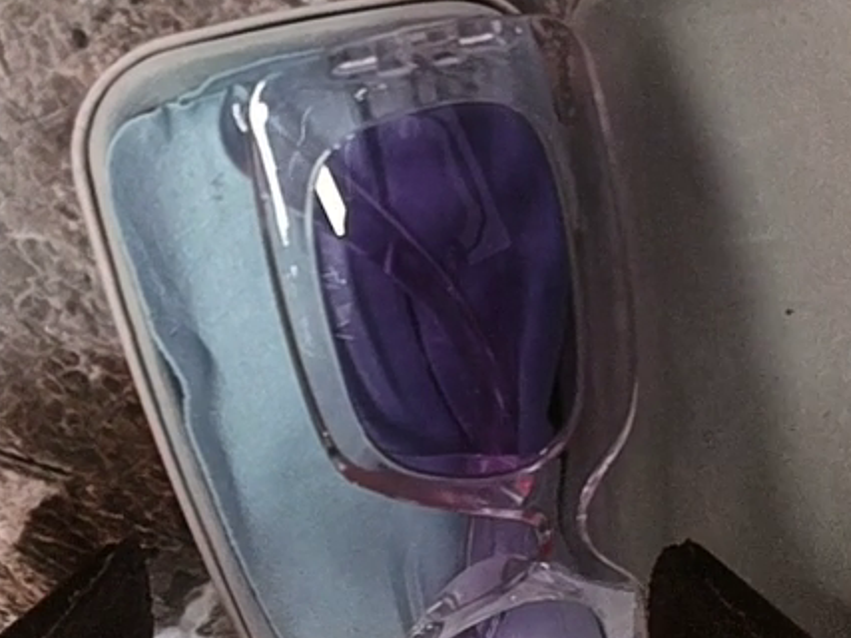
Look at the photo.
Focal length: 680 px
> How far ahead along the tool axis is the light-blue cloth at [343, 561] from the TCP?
0.013 m.
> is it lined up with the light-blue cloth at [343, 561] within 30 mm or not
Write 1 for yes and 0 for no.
1
